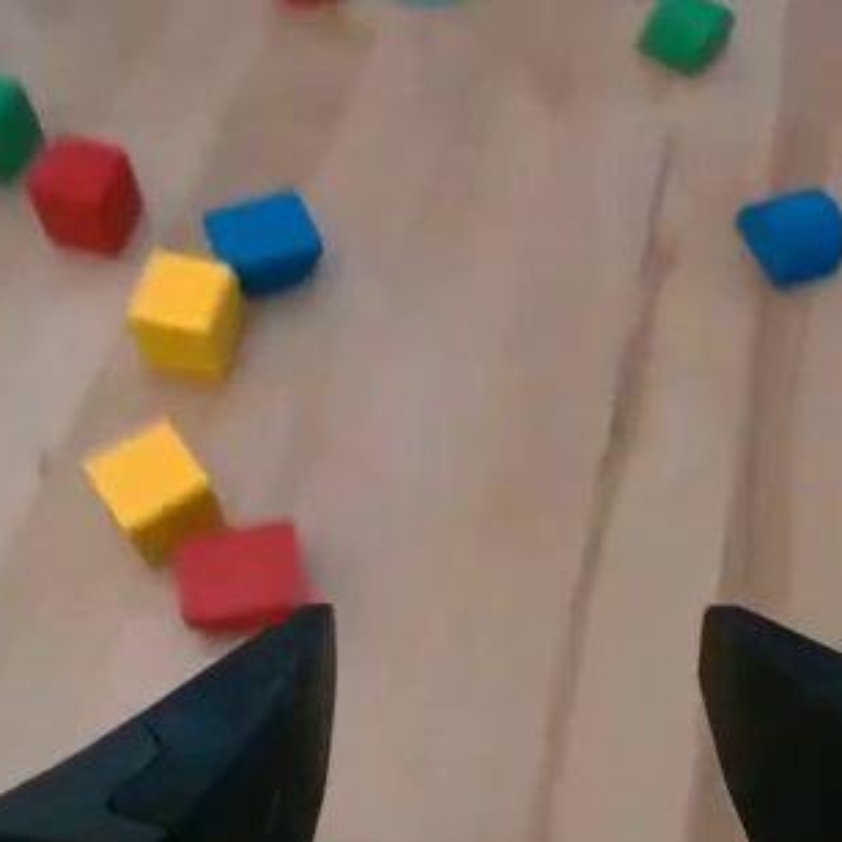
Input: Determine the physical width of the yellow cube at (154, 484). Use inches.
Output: 1.1 in
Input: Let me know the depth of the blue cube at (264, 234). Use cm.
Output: 33.3 cm
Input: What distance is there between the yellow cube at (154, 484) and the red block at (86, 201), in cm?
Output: 12.1 cm
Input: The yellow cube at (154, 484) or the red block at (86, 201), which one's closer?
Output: the yellow cube
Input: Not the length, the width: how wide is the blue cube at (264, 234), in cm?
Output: 3.7 cm
